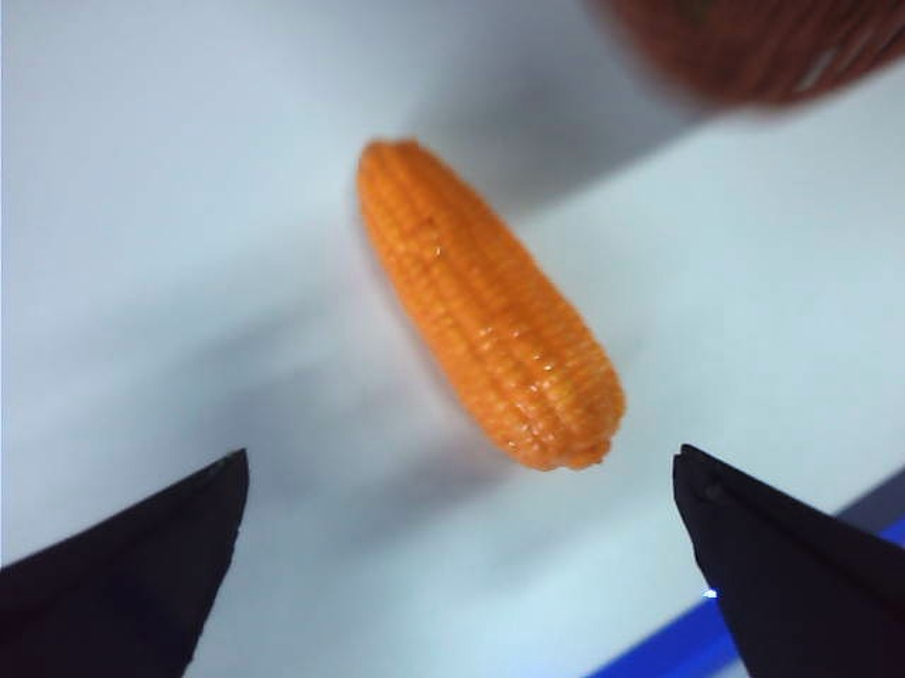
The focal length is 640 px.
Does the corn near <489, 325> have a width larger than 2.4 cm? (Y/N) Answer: Y
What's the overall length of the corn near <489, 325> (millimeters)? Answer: approximately 134 mm
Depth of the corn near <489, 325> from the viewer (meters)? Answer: approximately 0.199 m
